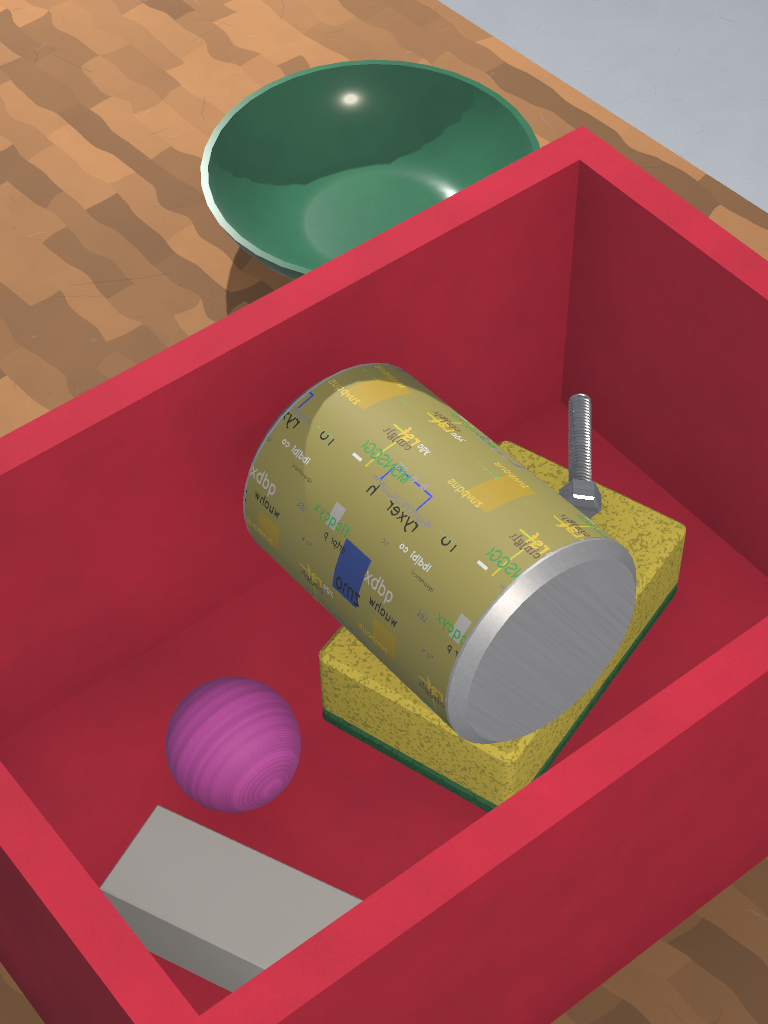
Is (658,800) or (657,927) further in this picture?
(657,927)

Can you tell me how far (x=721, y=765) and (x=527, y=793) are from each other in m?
0.073

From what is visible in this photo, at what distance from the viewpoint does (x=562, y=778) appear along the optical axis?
0.491 m

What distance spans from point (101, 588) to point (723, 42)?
145.5 cm

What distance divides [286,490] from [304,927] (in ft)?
0.430

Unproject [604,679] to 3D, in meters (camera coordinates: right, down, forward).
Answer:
(0.073, 0.055, 0.641)

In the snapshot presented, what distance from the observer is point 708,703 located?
50.5cm

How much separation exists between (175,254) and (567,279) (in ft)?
0.618

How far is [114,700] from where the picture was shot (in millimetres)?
651

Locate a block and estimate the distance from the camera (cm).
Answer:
(216, 900), 57.0 cm

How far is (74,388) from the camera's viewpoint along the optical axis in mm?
749

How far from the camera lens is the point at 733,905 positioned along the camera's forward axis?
601 millimetres

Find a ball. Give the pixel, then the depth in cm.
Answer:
(233, 744), 59.2 cm

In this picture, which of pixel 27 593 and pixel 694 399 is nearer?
pixel 27 593

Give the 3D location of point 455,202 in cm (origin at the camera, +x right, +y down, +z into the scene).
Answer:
(2.3, -10.1, 63.4)

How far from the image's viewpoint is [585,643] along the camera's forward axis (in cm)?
58.0

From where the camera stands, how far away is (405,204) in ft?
2.657

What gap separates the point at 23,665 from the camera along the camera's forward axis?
2.044ft

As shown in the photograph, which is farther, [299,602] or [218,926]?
[299,602]
